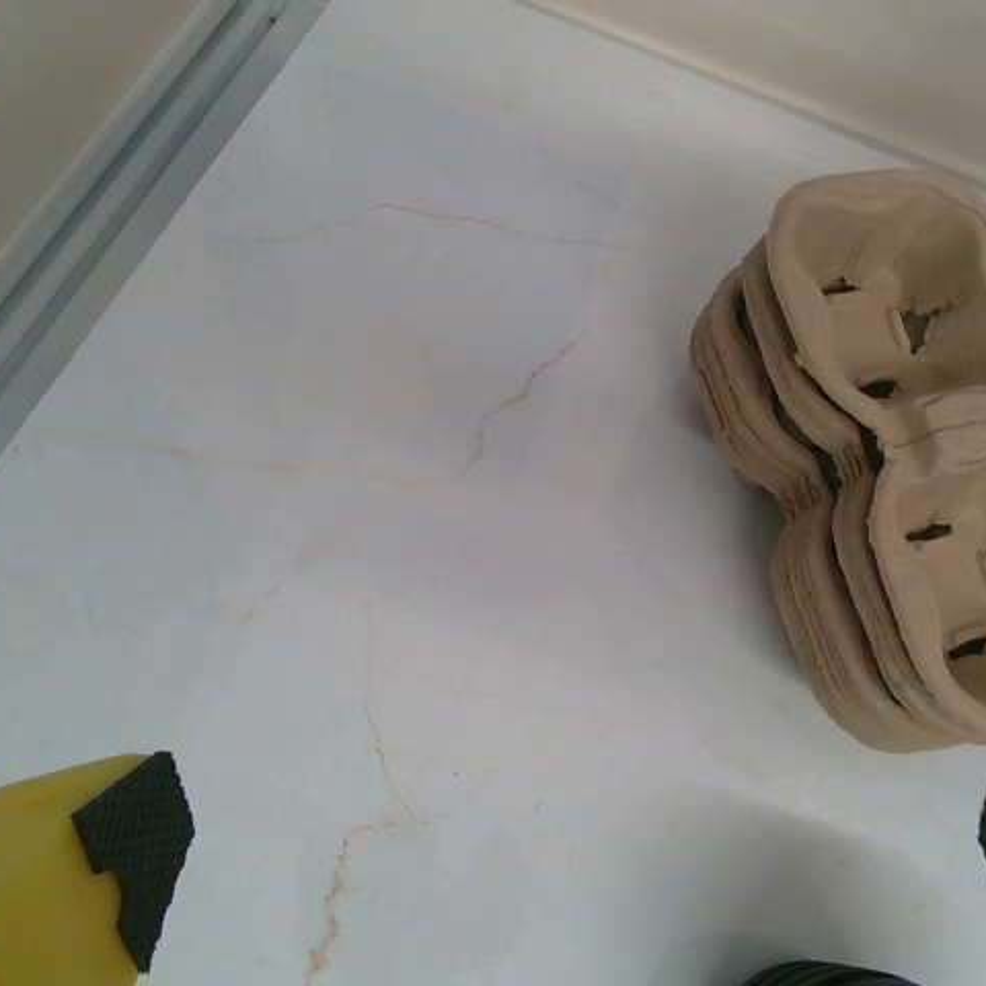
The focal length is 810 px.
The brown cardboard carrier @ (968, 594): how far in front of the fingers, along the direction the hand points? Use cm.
19.9
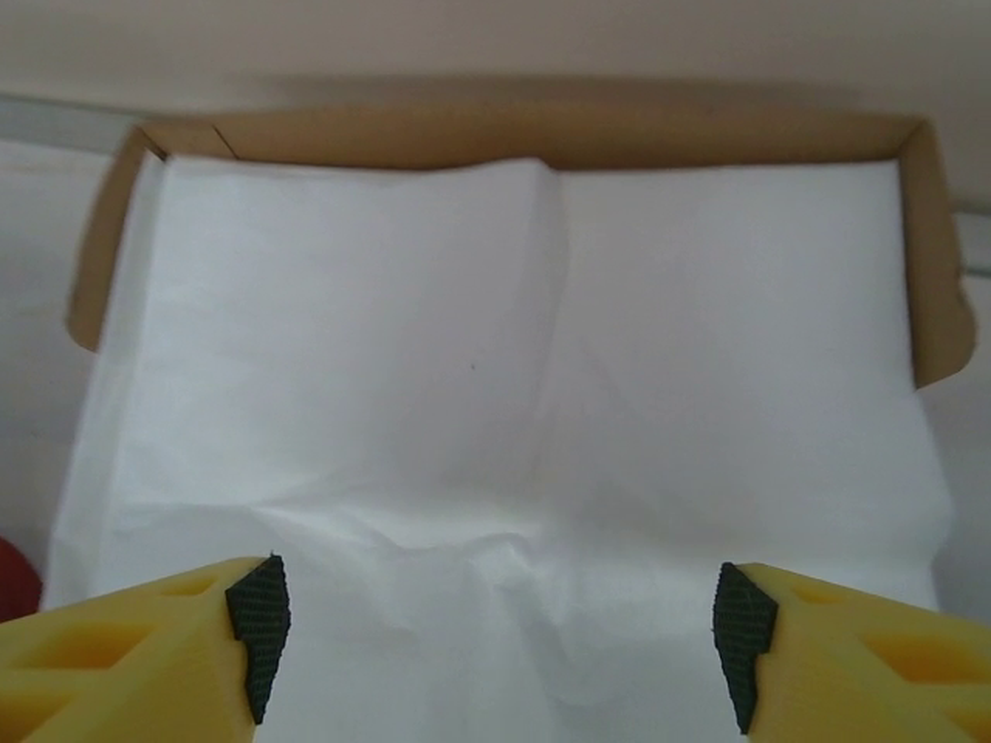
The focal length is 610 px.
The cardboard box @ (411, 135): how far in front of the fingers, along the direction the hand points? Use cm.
11.3
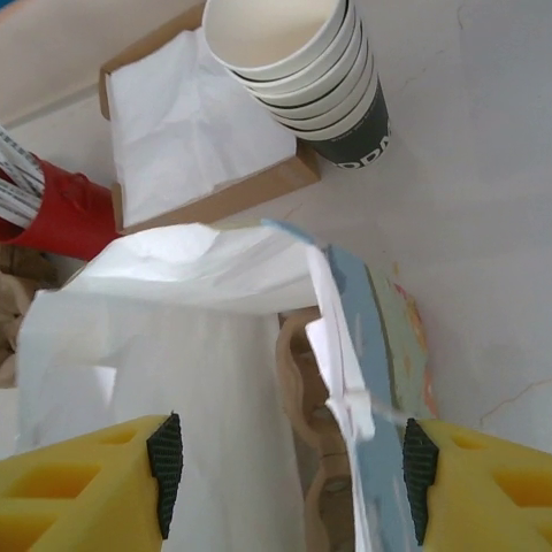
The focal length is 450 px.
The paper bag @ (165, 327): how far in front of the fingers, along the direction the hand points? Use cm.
15.7
